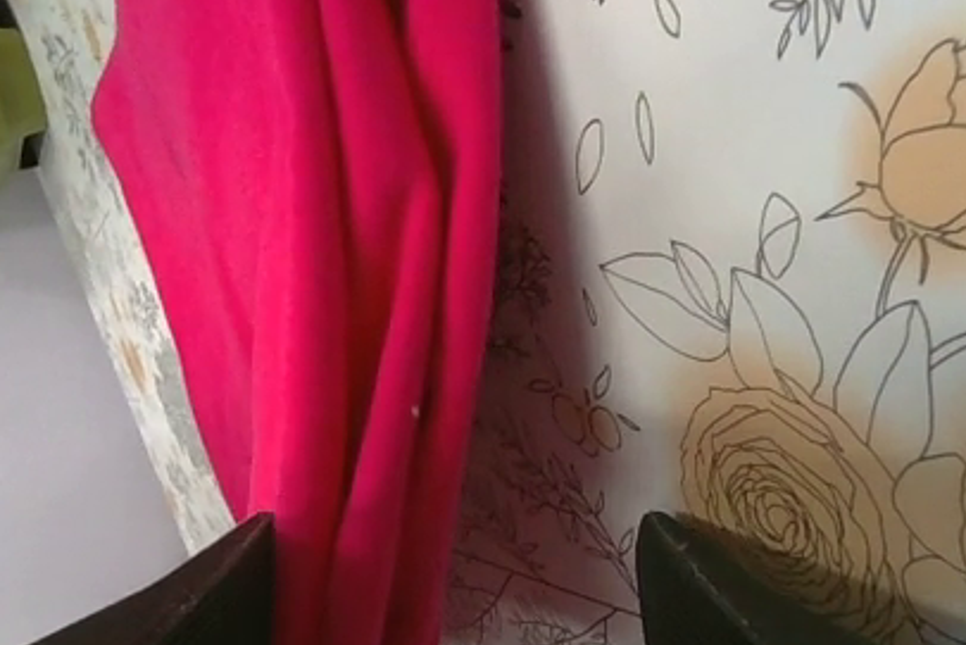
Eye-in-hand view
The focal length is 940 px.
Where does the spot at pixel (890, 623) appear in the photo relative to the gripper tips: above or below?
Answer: Below
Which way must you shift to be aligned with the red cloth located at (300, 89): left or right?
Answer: Left
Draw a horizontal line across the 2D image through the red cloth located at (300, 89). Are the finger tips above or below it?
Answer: Below
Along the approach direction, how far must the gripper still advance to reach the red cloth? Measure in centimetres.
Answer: 4.0 cm
